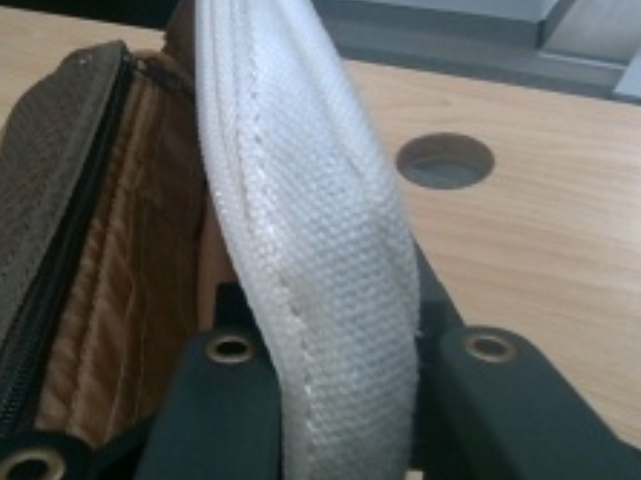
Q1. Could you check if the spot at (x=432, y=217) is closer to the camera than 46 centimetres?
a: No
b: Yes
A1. b

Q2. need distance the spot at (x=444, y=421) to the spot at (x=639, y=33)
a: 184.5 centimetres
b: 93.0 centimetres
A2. a

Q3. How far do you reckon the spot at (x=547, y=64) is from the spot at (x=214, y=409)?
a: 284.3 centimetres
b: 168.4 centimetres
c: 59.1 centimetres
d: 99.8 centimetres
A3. b

